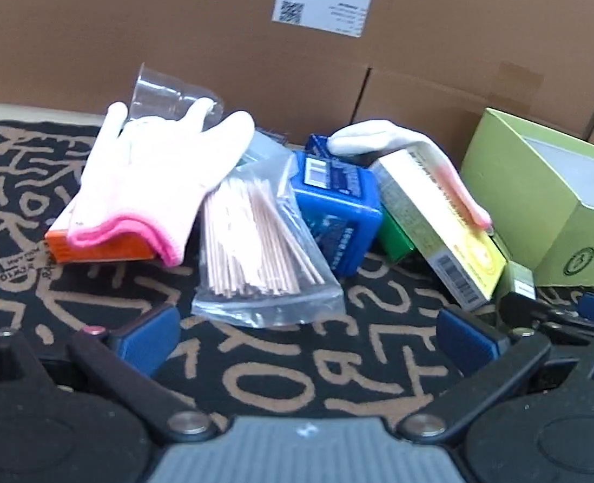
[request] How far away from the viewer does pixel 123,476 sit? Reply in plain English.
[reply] The distance between the lens and pixel 123,476 is 0.047 m.
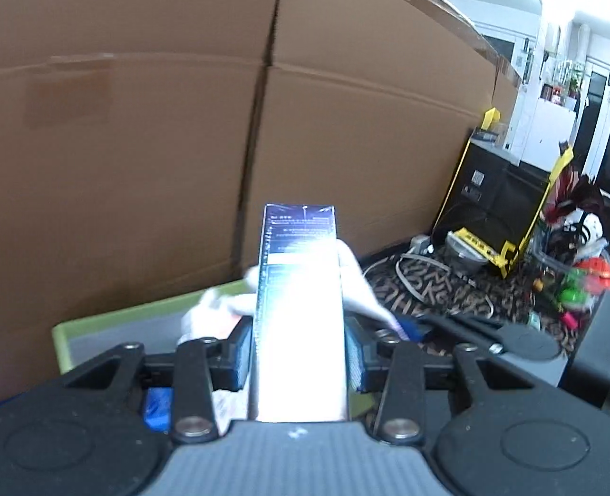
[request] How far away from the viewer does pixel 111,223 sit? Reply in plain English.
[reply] The distance between the lens and pixel 111,223 is 0.264 m.
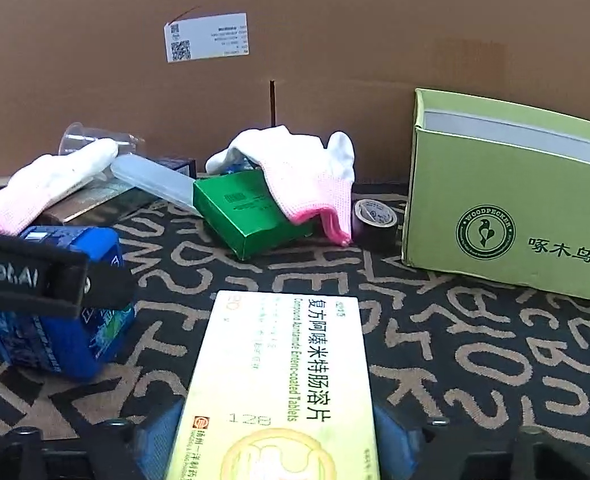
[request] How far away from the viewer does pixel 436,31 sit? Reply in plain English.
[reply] The distance between the lens and pixel 436,31 is 0.329 m.
